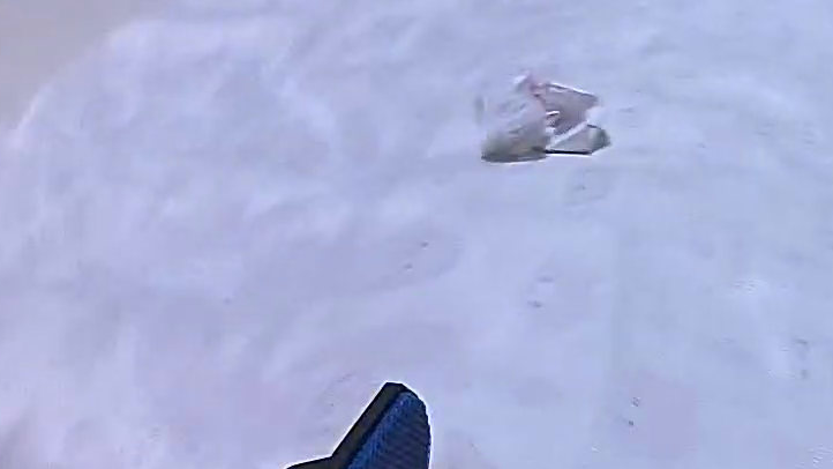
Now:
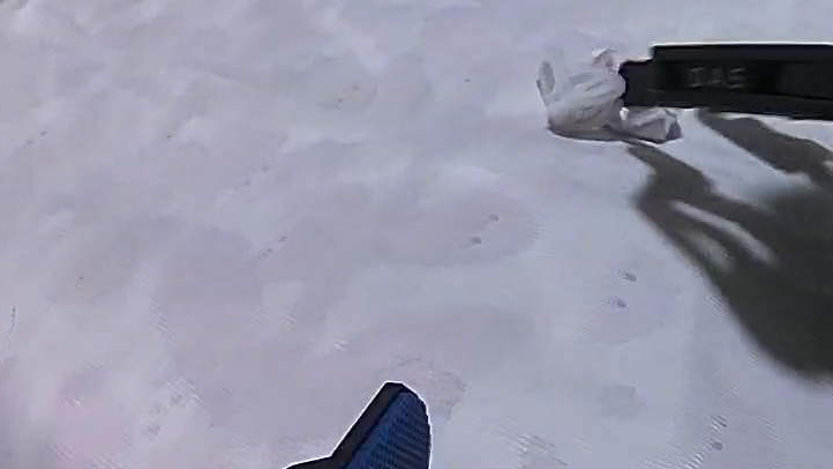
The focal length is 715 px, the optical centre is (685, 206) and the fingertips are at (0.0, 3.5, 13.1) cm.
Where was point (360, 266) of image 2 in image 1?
[306, 303]
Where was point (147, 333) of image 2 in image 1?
[132, 383]
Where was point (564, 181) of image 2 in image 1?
[490, 202]
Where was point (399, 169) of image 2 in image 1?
[343, 214]
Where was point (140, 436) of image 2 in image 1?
[129, 467]
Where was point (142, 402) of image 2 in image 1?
[130, 439]
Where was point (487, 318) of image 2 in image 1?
[417, 332]
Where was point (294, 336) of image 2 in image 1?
[250, 369]
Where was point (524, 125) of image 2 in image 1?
[459, 157]
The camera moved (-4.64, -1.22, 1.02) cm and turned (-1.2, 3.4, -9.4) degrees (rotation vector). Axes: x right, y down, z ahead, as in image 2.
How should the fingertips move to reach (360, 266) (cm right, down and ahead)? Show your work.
Same point in image 1: (306, 303)
Lens distortion: too large to triangulate
Depth ≈ 19.8 cm
Right of the camera ≈ -9.7 cm
Down from the camera ≈ 1.8 cm
From the fingertips = (right, down, depth) - fingertips = (-9.7, 1.8, 19.8) - (0.0, 3.5, 13.1) = (-9.7, -1.7, 6.7) cm
Is that point where the fingertips would close? no
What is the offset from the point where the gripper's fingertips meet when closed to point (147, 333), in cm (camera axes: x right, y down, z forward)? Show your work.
Same point in image 1: (132, 383)
Lens distortion: too large to triangulate
Depth ≈ 15.2 cm
Right of the camera ≈ -14.7 cm
Down from the camera ≈ 3.5 cm
From the fingertips = (right, down, depth) - fingertips = (-14.7, 3.5, 15.2) - (0.0, 3.5, 13.1) = (-14.7, 0.0, 2.1) cm
Is that point where the fingertips would close? no
